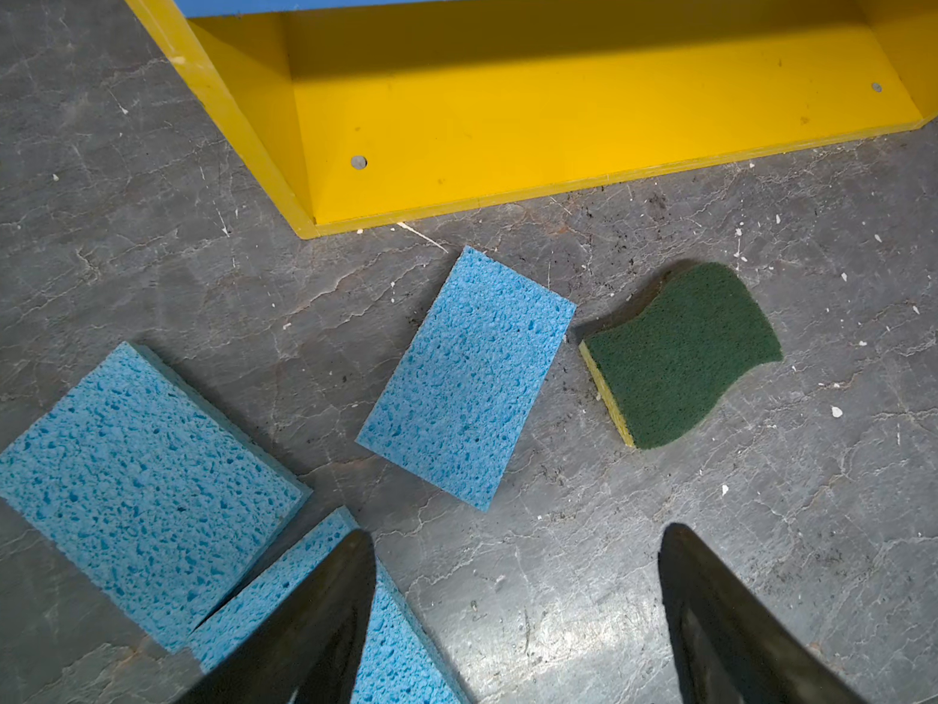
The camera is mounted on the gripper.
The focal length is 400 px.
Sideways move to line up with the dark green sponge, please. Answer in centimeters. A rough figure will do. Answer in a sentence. Measured left/right from the fingertips, the dark green sponge sits 10 cm to the right.
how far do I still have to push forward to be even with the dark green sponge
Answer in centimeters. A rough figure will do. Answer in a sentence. Projected onto the approach axis, the distance from the fingertips to the dark green sponge comes to 14 cm.
